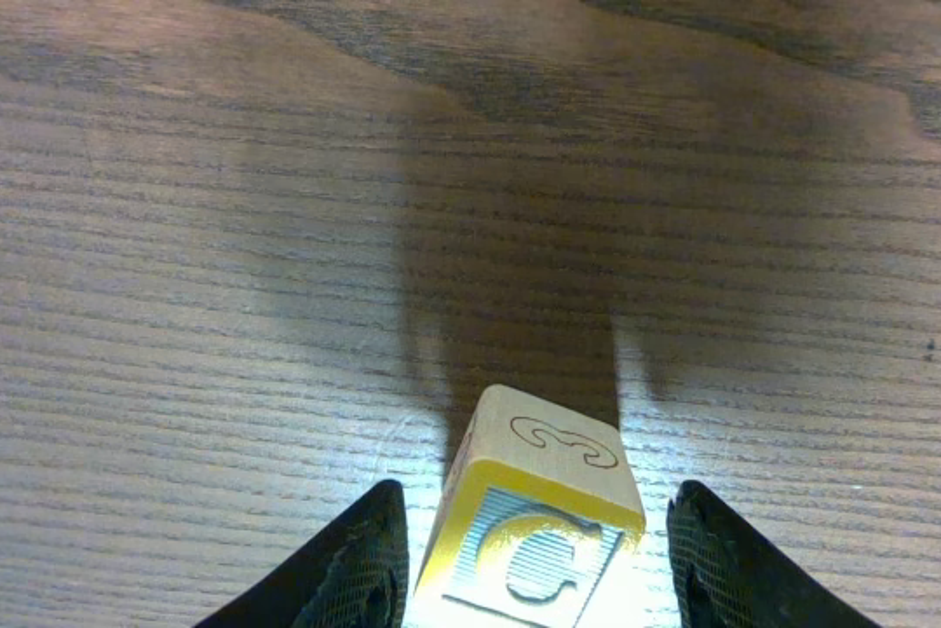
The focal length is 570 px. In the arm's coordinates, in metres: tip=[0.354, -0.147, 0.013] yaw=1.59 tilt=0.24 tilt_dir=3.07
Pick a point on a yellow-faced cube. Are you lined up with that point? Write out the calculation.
Yellow-faced cube: at (539, 524)
Going straight down, the gripper lands at: (528, 515)
Error right in the picture ≈ 0.002 m
Error up in the picture ≈ 0.004 m
Picture right, in the arm's axes = (cos(yaw), sin(yaw)) = (cos(1.59), sin(1.59)) = (-0.019, 1.000)
Picture up, in the arm's axes = (-sin(yaw), cos(yaw)) = (-1.000, -0.019)
Move = error right × picture right + error up × picture up = 0.002 × (-0.019, 1.000) + 0.004 × (-1.000, -0.019) = (-0.004, 0.002) m
Target = tip + move = (0.354, -0.147) + (-0.004, 0.002) = (0.350, -0.145) m
Length of the move = √((-0.004)² + 0.002²) = 0.004 m
Lined up (within 0.02 m)? 0.004 < 0.02, so yes
